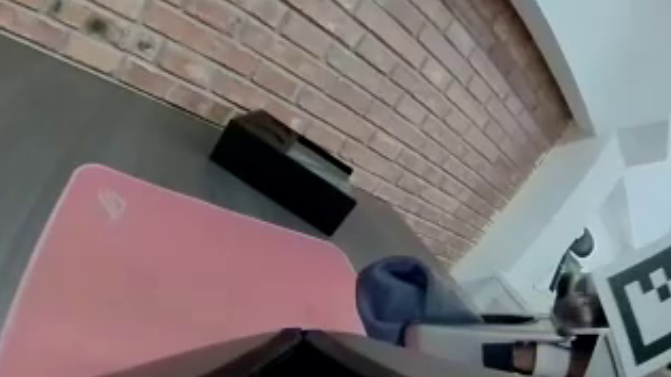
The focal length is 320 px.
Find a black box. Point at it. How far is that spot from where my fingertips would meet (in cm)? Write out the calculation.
Where the fingertips would meet: at (321, 326), depth ≈ 11.0 cm
Black box: at (284, 169), depth ≈ 52.3 cm
Ahead = object depth - fingertip depth = 52.3 - 11.0 = 41.3 cm
Right of the fingertips ≈ -3.2 cm
Down from the fingertips ≈ -6.9 cm
Straight-line distance = √(ahead² + right² + down²) = √(41.3² + (-3.2)² + (-6.9)²) = 42.0 cm
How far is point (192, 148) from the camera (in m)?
0.534
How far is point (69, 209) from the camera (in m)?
0.264
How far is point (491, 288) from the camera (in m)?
1.085
